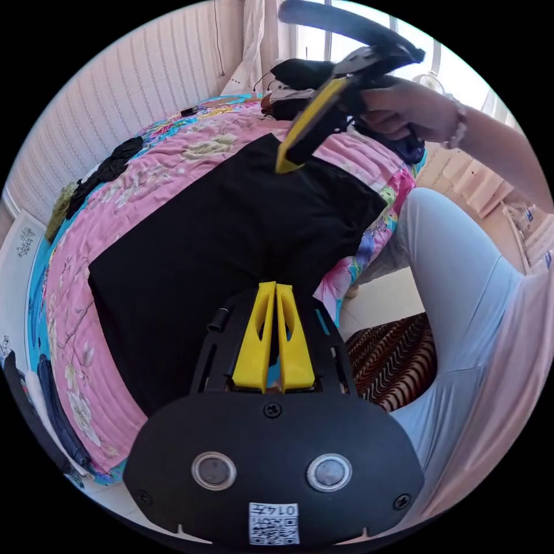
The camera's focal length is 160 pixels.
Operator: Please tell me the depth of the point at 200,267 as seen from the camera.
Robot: I'd estimate 0.184 metres.
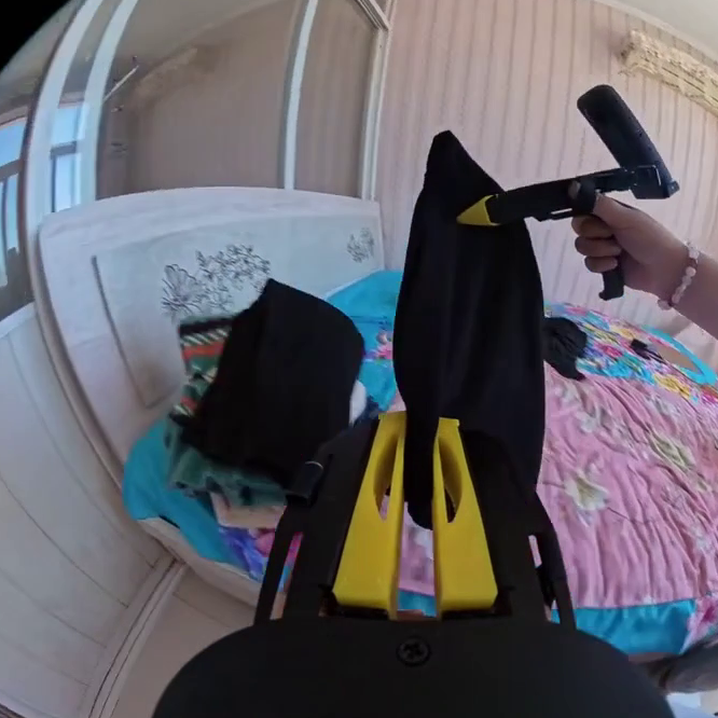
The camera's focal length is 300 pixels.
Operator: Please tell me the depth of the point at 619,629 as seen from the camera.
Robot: I'd estimate 0.203 metres.
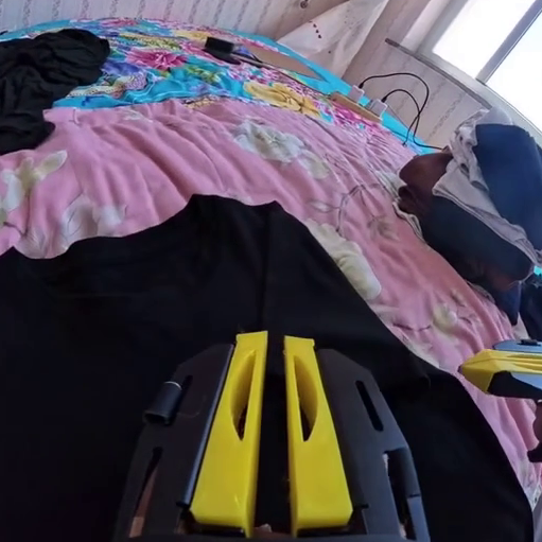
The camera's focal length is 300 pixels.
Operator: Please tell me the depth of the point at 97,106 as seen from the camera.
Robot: I'd estimate 0.394 metres.
